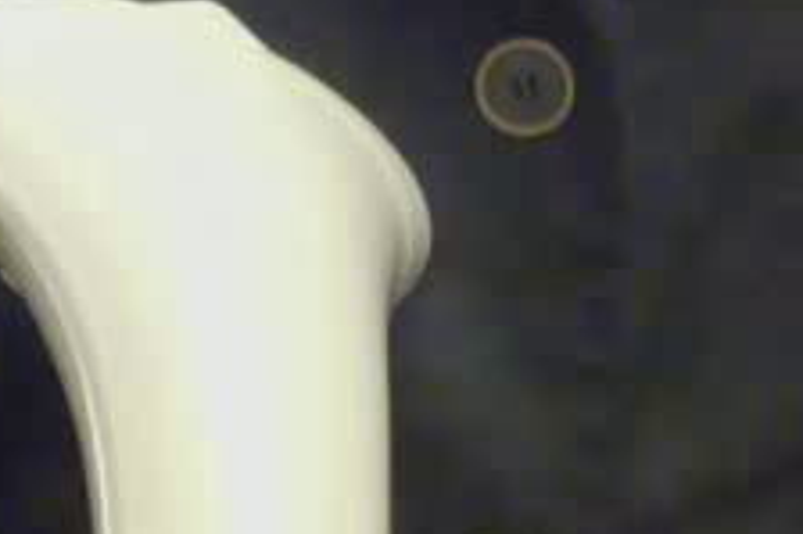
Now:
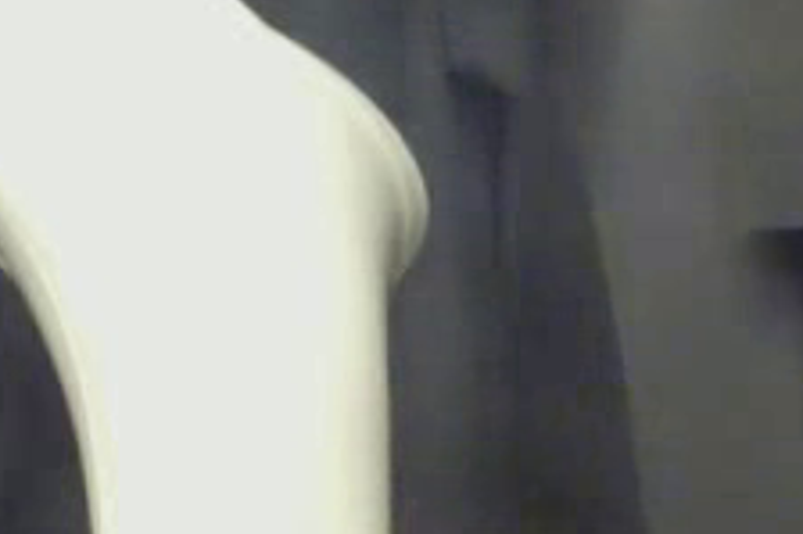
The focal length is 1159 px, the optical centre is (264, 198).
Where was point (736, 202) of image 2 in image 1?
out of view
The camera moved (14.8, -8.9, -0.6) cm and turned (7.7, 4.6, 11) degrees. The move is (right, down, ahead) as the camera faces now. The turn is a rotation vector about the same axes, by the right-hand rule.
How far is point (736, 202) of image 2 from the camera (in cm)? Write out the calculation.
Match in image 1: out of view, so can't triangulate
Depth by eye ≈ 78.4 cm
